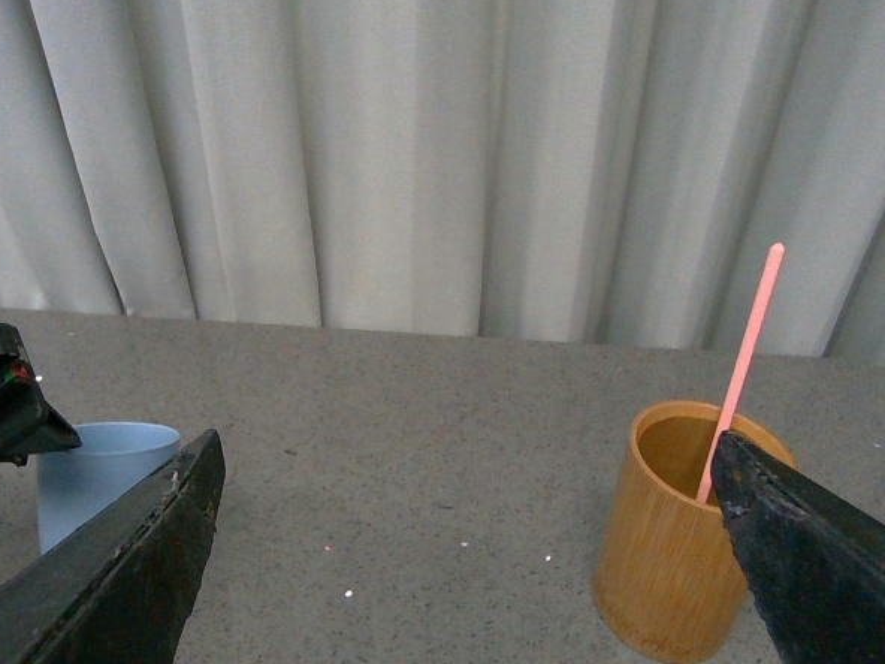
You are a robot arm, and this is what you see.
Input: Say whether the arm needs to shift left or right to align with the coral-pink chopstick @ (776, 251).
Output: Going by the photo, right.
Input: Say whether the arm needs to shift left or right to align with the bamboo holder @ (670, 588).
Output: Going by the photo, right.
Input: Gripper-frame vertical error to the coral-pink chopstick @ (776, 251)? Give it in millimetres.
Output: Go 60 millimetres down.
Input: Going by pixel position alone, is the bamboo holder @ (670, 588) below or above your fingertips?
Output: In the image, the bamboo holder @ (670, 588) is below the fingertips.
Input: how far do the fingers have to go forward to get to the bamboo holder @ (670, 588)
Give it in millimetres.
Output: About 120 millimetres.
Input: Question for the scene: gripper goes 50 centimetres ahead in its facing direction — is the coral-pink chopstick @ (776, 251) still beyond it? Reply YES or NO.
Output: NO
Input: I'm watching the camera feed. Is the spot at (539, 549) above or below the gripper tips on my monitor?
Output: The spot at (539, 549) appears below the gripper tips in the photo.
